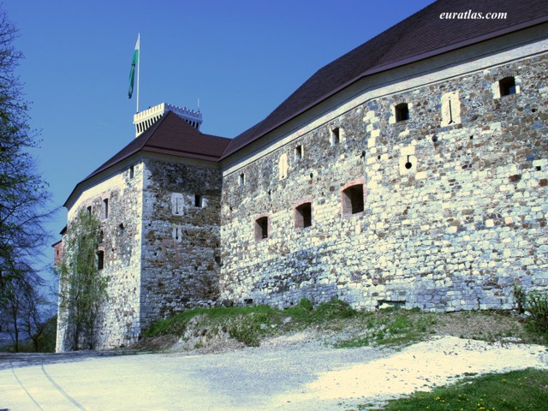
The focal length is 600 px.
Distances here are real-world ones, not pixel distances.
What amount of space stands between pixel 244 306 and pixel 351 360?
10.0 meters

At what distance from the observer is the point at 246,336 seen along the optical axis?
648 inches

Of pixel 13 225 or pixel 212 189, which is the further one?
pixel 212 189

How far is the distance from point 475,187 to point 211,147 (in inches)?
507

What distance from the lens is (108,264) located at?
23.8 meters

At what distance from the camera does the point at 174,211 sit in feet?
74.3

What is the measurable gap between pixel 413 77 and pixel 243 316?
838 cm

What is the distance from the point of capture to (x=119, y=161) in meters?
23.6

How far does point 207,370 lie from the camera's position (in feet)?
36.5

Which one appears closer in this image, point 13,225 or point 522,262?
point 522,262

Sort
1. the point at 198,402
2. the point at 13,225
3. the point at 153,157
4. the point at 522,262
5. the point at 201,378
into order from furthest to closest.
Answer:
the point at 153,157
the point at 13,225
the point at 522,262
the point at 201,378
the point at 198,402

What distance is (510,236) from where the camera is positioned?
44.3ft

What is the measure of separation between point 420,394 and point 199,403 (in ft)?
9.49

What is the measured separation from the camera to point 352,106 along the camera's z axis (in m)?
17.2

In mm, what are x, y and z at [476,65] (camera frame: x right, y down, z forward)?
(4980, -3443, 14797)

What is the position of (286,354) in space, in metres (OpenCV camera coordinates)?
(0.26, 3.11, 12.53)

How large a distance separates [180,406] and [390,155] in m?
9.97

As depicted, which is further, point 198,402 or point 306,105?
point 306,105

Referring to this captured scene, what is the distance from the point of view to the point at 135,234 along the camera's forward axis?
22.1 metres

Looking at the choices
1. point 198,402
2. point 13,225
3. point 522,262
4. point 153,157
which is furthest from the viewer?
point 153,157

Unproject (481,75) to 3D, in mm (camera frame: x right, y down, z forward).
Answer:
(5083, -3175, 14727)

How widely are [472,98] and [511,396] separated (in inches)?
352

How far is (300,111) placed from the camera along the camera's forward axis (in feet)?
62.6
